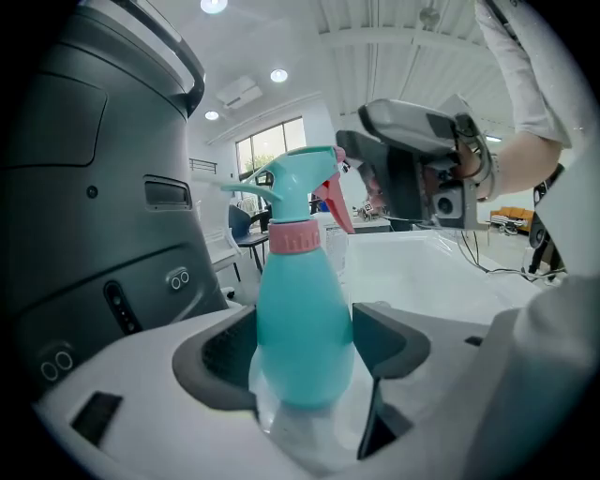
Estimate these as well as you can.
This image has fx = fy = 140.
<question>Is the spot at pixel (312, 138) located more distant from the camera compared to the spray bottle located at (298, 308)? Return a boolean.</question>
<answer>true</answer>
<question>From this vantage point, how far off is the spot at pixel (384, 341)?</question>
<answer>roughly 66 mm</answer>
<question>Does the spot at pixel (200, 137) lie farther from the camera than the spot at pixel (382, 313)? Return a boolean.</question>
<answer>true</answer>
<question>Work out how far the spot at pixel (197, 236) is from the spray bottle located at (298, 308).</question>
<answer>roughly 315 mm</answer>
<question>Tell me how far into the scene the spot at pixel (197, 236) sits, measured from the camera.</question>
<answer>roughly 284 mm</answer>
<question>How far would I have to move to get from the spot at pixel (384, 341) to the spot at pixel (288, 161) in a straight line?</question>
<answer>roughly 130 mm</answer>
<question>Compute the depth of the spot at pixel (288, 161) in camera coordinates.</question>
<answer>roughly 89 mm</answer>
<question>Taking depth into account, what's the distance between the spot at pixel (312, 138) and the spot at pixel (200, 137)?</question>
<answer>roughly 4307 mm</answer>
